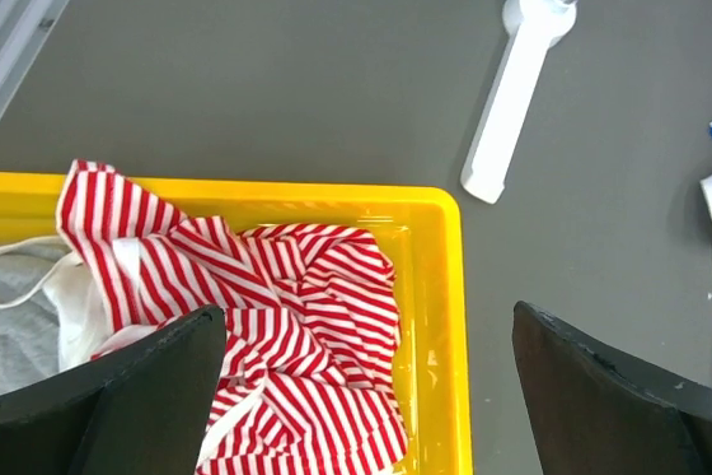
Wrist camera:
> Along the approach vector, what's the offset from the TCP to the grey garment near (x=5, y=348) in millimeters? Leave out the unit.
55
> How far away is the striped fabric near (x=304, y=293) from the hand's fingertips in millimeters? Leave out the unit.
190
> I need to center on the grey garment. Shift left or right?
left
